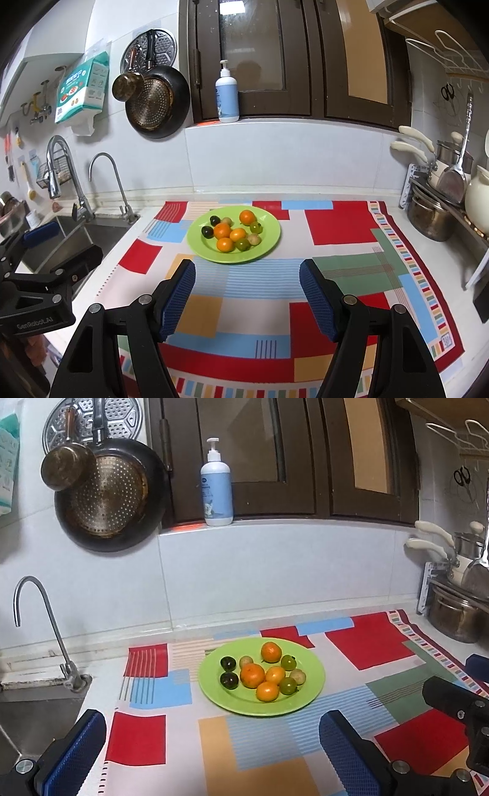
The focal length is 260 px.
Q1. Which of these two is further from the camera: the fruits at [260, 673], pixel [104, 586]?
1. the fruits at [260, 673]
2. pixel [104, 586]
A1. 2

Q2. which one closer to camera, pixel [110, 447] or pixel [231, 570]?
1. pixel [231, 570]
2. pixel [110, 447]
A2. 2

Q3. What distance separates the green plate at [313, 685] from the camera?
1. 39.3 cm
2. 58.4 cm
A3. 1

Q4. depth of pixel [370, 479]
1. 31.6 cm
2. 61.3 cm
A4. 2

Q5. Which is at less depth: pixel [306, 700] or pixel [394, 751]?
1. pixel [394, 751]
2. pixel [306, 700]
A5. 1

